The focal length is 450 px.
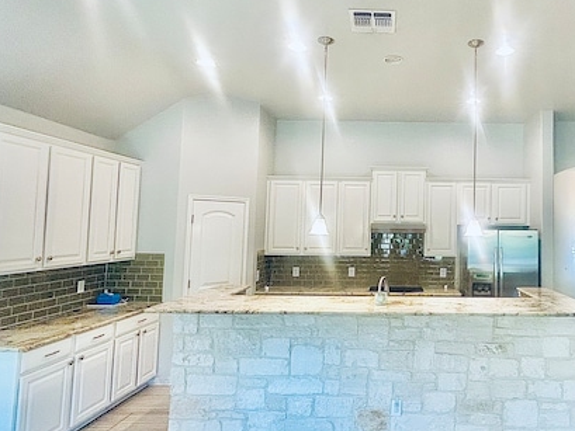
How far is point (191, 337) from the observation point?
3459 mm

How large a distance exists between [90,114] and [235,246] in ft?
6.48

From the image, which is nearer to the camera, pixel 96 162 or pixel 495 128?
pixel 96 162

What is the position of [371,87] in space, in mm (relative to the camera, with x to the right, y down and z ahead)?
(924, -1372, 4782)

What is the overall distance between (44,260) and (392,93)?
3.70 m

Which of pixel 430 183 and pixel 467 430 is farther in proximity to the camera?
pixel 430 183

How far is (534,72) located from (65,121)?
4482mm

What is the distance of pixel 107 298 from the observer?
498cm

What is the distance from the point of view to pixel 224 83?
194 inches

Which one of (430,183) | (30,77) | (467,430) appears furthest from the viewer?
(430,183)

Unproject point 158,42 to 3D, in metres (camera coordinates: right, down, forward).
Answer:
(-1.05, -1.44, 3.96)

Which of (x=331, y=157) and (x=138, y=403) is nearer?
(x=138, y=403)

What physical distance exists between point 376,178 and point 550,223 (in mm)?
2227

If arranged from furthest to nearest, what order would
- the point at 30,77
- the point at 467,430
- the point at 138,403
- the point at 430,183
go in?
the point at 430,183, the point at 138,403, the point at 30,77, the point at 467,430

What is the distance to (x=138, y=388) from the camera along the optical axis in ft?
15.5

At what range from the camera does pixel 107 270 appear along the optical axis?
531cm

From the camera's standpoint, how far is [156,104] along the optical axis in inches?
203

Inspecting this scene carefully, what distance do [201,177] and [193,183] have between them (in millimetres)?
115

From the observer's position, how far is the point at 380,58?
397 cm

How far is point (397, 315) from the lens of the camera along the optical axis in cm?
308

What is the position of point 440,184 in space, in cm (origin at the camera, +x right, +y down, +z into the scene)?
(201, -40, 565)

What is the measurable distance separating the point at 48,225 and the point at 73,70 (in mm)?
1274

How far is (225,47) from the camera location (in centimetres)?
396
